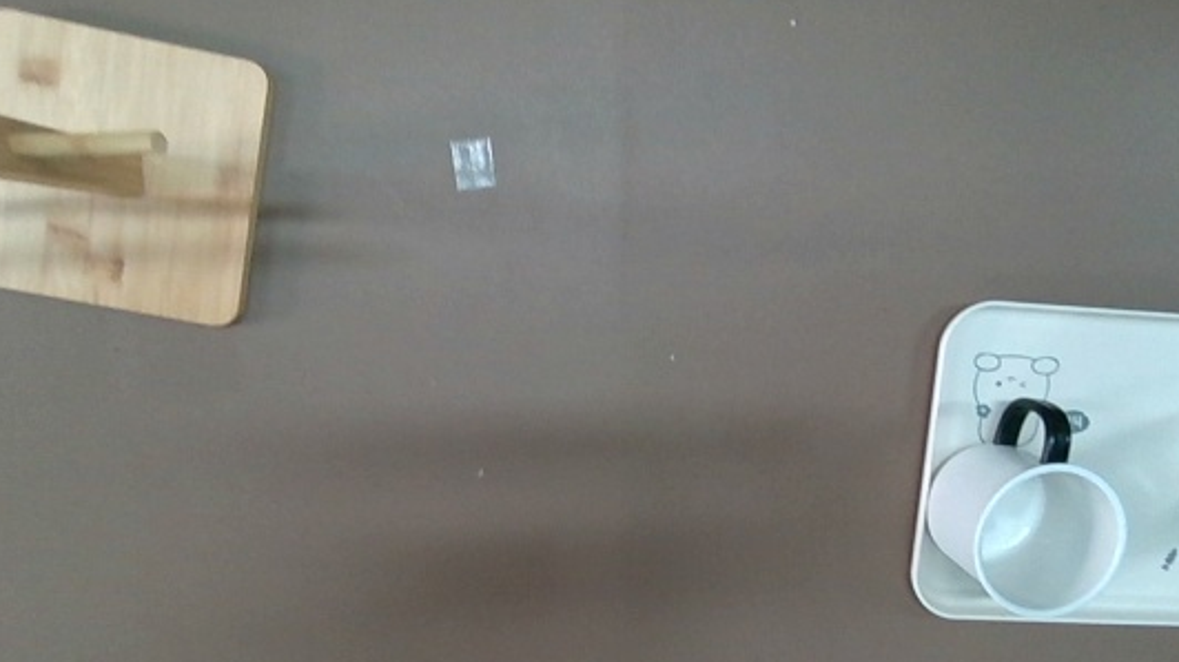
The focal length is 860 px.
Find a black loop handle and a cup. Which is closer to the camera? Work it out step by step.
Black loop handle: pixel (1058, 426), depth ≈ 51.9 cm
Cup: pixel (1033, 525), depth ≈ 59.5 cm
Compare the depths: 51.9 < 59.5
Closer to the camera: black loop handle
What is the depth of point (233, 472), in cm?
54.9
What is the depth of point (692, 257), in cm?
54.9
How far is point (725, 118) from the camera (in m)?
0.536
